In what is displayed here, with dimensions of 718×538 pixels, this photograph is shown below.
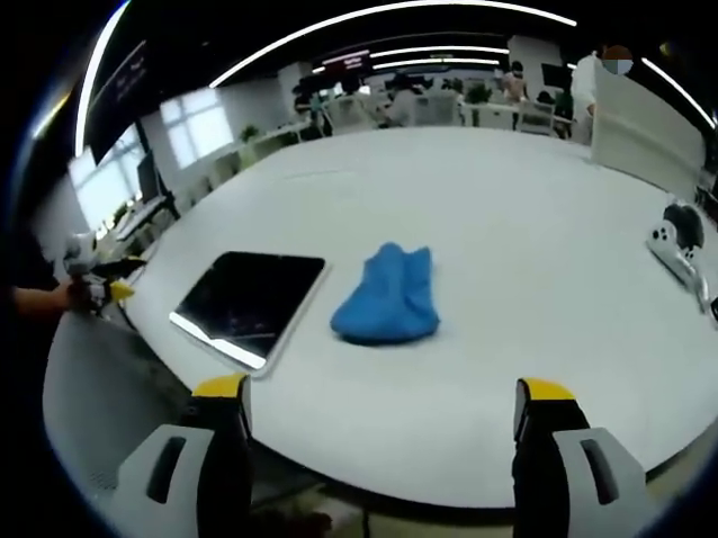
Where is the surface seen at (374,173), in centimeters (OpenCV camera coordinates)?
(3.3, -22.0, 51.8)

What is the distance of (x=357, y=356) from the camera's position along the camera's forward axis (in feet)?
0.625

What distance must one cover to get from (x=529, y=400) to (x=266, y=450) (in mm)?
183

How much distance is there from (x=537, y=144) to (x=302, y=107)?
184.57 inches

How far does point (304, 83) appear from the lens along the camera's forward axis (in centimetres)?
348.0

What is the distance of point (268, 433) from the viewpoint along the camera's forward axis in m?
0.148

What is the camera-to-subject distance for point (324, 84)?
329.7 centimetres

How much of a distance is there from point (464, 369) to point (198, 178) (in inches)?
216.92

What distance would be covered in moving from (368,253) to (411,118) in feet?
7.689

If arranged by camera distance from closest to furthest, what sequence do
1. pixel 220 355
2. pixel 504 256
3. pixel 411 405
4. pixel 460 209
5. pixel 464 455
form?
pixel 464 455
pixel 411 405
pixel 220 355
pixel 504 256
pixel 460 209

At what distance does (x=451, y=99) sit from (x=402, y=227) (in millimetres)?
2297

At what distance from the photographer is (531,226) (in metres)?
0.267

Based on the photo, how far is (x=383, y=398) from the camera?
0.519ft

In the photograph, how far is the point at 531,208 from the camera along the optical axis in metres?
0.300

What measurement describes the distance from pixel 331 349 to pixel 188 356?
0.190 meters

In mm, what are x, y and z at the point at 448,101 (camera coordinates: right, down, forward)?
(845, -1645, 1775)

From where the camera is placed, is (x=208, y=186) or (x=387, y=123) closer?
(x=387, y=123)

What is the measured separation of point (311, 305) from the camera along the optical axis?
24.5 cm

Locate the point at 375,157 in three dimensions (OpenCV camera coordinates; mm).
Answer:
(44, -326, 635)

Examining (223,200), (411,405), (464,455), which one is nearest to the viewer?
(464,455)

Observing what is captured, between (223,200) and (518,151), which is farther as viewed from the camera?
(223,200)

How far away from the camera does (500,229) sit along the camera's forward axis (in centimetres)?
27.7

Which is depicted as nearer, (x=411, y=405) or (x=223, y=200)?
(x=411, y=405)
